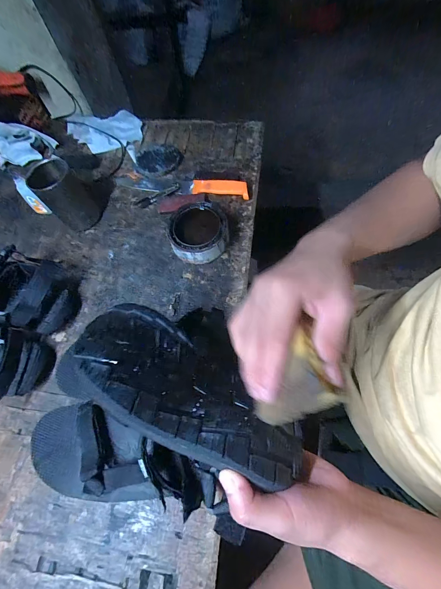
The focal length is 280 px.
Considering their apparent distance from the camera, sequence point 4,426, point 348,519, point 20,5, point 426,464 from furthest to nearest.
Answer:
point 20,5 > point 4,426 > point 426,464 > point 348,519

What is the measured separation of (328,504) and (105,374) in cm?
22.1

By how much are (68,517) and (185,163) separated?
2.018 feet

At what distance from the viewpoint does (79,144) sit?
0.613 metres

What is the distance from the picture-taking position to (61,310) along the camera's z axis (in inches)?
18.13

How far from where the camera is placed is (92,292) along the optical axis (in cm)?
48.9

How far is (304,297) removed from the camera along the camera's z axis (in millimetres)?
219

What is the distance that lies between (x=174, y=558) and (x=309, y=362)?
321 mm

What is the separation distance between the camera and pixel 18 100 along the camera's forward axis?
57.1 centimetres

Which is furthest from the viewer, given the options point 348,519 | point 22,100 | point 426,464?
point 22,100

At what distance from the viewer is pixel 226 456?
0.737 ft

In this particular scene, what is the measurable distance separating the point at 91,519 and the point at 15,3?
792 millimetres

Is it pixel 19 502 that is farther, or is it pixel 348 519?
pixel 19 502

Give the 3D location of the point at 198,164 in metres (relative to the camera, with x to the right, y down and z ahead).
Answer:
(-0.046, -0.268, 0.573)

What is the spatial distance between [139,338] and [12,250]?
327mm

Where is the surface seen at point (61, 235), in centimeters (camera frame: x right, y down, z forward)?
(-30.8, -11.4, 53.7)

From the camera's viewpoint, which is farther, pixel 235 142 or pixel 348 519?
pixel 235 142

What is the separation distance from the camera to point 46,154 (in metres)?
0.611

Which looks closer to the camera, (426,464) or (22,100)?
(426,464)

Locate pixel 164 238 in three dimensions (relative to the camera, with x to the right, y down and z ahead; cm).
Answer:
(-10.5, -10.4, 51.9)

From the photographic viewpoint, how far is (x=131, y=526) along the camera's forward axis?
1.154ft

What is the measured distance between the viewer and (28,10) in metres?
0.468

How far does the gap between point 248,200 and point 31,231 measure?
43.0 centimetres
